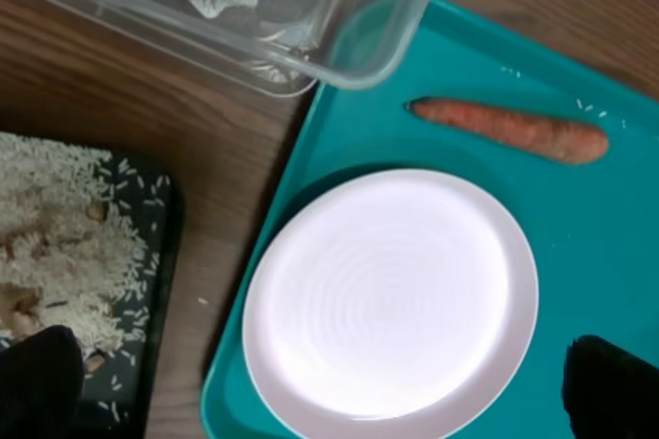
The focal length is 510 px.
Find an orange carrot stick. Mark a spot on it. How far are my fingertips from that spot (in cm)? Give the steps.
Where the fingertips would meet: at (319, 354), depth ≈ 9.5 cm
Orange carrot stick: at (567, 141), depth ≈ 29.8 cm
Ahead = object depth − fingertip depth = 29.8 − 9.5 = 20.3 cm
Right of the fingertips ≈ 14.4 cm
Down from the fingertips ≈ -5.4 cm
Straight-line distance = √(ahead² + right² + down²) = √(20.3² + 14.4² + (-5.4)²) = 25.5 cm
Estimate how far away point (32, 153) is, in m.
0.261
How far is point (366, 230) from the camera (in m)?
0.304
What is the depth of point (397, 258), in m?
0.313
